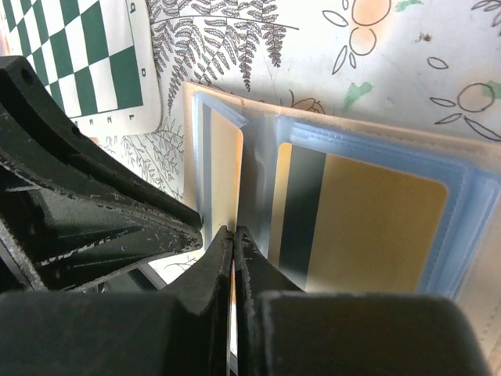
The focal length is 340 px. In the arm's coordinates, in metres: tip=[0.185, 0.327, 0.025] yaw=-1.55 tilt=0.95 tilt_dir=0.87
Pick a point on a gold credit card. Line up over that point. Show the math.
Gold credit card: at (380, 236)
Where the gripper would land: (258, 223)
Offset right in the image: about 0.056 m
Offset up in the image: about 0.012 m (measured in the arm's xy plane; from this camera angle, the point appears below the landing spot)
Image right, in the arm's axes = (cos(yaw), sin(yaw)) = (cos(-1.55), sin(-1.55)) = (0.021, -1.000)
Image up, in the arm's axes = (-sin(yaw), cos(yaw)) = (1.000, 0.021)
Move = offset right * image right + offset up * image up = 0.056 * (0.021, -1.000) + 0.012 * (1.000, 0.021) = (0.013, -0.056) m
New position = tip + move = (0.185, 0.327) + (0.013, -0.056) = (0.198, 0.271) m
Length of the move = sqrt(0.013^2 + (-0.056)^2) = 0.057 m
Already lined up (within 0.02 m)? 0.057 >= 0.02, so no
